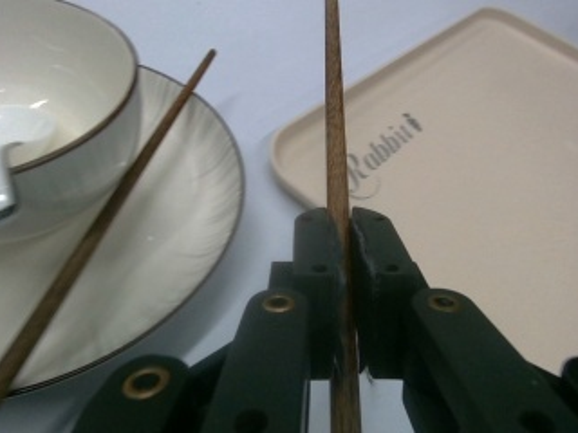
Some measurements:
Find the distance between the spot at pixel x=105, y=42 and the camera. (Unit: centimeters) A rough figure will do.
~17 centimeters
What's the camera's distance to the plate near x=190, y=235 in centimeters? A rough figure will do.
~19 centimeters
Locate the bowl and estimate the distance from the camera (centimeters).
x=89, y=100, 18 centimeters
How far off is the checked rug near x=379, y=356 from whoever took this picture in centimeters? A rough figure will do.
not in the image
